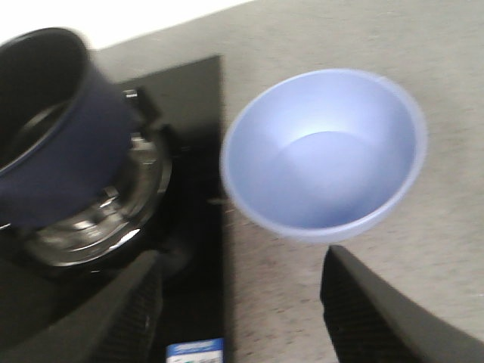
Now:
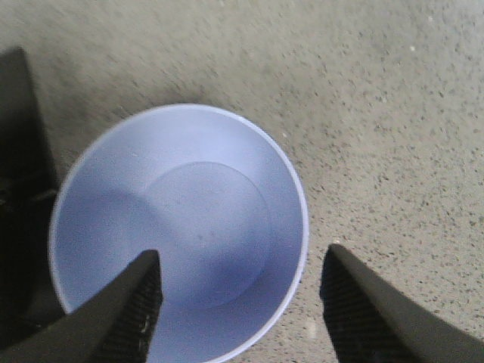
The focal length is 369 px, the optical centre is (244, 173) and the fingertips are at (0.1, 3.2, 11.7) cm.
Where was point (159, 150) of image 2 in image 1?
[304, 112]
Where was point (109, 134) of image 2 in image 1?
[270, 89]
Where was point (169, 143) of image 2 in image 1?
[313, 109]
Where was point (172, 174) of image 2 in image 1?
[309, 137]
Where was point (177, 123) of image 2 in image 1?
[324, 86]
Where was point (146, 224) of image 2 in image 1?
[282, 171]
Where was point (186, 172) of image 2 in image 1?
[320, 137]
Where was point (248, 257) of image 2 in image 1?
[359, 205]
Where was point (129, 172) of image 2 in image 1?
[279, 125]
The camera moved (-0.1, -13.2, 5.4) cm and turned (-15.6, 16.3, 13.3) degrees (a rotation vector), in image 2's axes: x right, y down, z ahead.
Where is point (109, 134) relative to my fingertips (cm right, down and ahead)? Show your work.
Match in image 1: (270, 89)
Lens distortion: small
Corrected for the turn = (270, 89) rotated by (15.6, -16.3, -13.3) degrees = (125, -22)
Parallax in y = -22 - 134 = -156 px
Pixels from centre = -22 - 173 = -195 px
Depth = (focal length * move down - pixels from centre * move ahead) / parallax = (369 * (-13.2) - (-195) * 5.4) / (-156) = (-4870.8 - (-1053)) / (-156) = -3817.8 / (-156) = 24.5 cm
Right of the camera = (x - centre x) * depth / focal length = (109 - 244) * 24.5 / 369 = -9.0 cm
Down from the camera = (y - centre y) * depth / focal length = (134 - 173) * 24.5 / 369 = -2.6 cm
Offset = (right, down, depth) - fingertips = (-9.0, -2.6, 24.5) - (0.1, 3.2, 11.7) = (-9.1, -5.8, 12.8) cm
Between the fingers? no
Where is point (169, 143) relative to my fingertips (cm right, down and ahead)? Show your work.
Match in image 1: (313, 109)
Lens distortion: small
Corrected for the turn = (313, 109) rotated by (15.6, -16.3, -13.3) degrees = (178, -5)
Parallax in y = -5 - 143 = -148 px
Pixels from centre = -5 - 173 = -178 px
Depth = (focal length * move down - pixels from centre * move ahead) / parallax = (369 * (-13.2) - (-178) * 5.4) / (-148) = (-4870.8 - (-961.2)) / (-148) = -3909.6 / (-148) = 26.4 cm
Right of the camera = (x - centre x) * depth / focal length = (169 - 244) * 26.4 / 369 = -5.4 cm
Down from the camera = (y - centre y) * depth / focal length = (143 - 173) * 26.4 / 369 = -2.1 cm
Offset = (right, down, depth) - fingertips = (-5.4, -2.1, 26.4) - (0.1, 3.2, 11.7) = (-5.5, -5.3, 14.7) cm
Between the fingers? no
